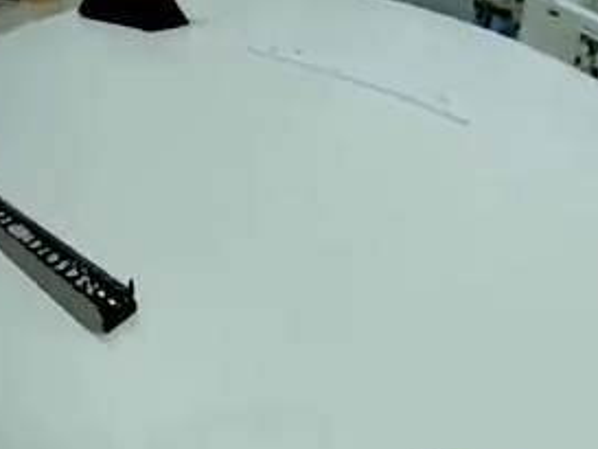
pixel 316,196 camera distance (cm) = 34.9
point-to-point distance pixel 445,176–pixel 397,399 (cm) = 22.5
pixel 397,399 z-depth (cm) = 23.0
pixel 3,3 to pixel 535,215 depth separation (cm) = 277.5
depth reading for pixel 445,176 (cm) = 39.7
range pixel 371,224 to pixel 465,239 (cm) = 7.6
